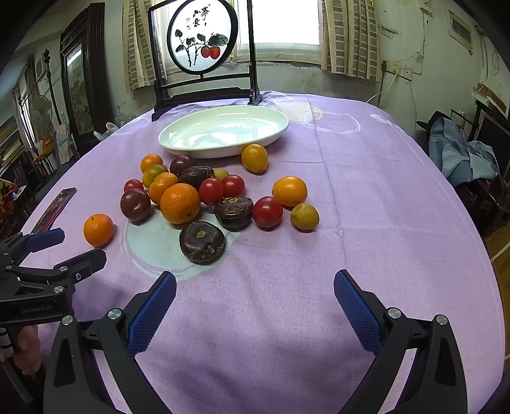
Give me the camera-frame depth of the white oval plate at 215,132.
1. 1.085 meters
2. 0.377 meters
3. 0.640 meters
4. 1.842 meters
2
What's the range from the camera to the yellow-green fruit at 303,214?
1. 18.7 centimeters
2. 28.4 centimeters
1
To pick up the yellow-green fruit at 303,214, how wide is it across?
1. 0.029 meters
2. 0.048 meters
1
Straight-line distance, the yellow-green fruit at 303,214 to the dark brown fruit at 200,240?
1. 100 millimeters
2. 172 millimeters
1
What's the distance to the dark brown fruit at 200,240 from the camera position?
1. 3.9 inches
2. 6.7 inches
2
